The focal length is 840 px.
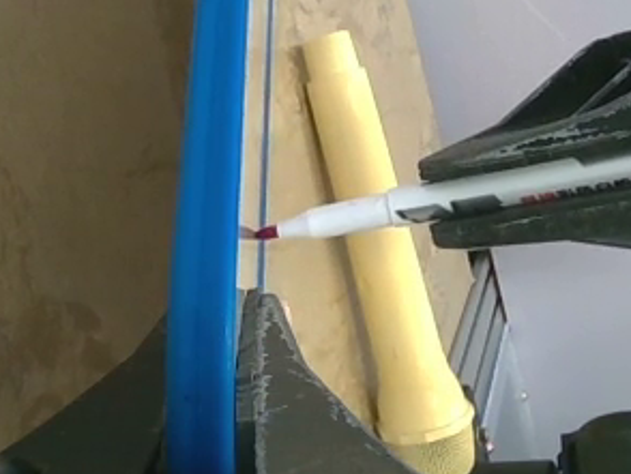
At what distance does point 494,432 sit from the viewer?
665 millimetres

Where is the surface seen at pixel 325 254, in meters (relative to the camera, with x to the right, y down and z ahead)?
(0.004, 0.008, 0.409)

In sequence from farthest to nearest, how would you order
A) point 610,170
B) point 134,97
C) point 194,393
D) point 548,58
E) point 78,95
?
point 548,58, point 134,97, point 78,95, point 610,170, point 194,393

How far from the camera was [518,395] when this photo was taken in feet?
2.548

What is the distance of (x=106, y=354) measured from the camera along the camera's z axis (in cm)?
10.7

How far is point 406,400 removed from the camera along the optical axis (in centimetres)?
41.9

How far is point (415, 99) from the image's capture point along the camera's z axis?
0.627 m

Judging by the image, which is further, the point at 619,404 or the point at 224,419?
the point at 619,404

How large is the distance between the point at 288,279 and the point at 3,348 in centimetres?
17.6

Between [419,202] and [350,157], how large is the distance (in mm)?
208

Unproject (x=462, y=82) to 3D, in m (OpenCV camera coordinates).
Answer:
(0.122, -0.130, 0.699)

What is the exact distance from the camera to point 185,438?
0.252 feet

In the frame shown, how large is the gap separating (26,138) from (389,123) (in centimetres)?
35.6

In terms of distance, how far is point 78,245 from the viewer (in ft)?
0.769

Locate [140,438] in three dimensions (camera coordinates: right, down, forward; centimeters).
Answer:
(-1.8, 2.0, 8.5)

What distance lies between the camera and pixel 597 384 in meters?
0.777

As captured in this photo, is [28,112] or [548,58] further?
[548,58]

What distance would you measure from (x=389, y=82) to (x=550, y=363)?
0.351 metres

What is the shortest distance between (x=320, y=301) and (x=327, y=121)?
0.087 metres

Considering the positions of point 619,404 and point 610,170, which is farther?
point 619,404

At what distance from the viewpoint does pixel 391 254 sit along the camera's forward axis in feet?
1.354

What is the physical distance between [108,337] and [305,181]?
0.178 meters

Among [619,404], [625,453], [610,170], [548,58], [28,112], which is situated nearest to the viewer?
[610,170]
